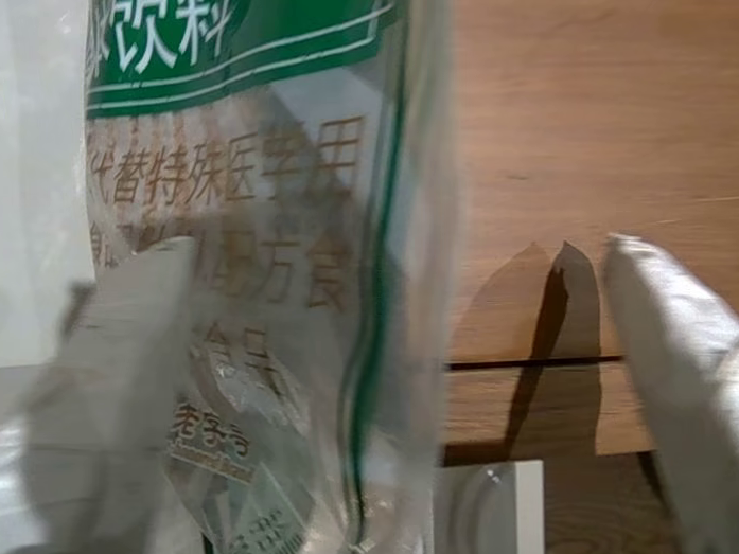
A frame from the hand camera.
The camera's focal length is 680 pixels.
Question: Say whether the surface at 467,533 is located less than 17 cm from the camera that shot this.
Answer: no

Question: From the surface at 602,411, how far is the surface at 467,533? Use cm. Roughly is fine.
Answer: About 31 cm apart.

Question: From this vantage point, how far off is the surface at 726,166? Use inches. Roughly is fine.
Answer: About 6 in from the camera.

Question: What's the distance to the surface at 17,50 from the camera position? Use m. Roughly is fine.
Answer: It's about 0.25 m away.

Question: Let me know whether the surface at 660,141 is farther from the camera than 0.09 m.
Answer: yes

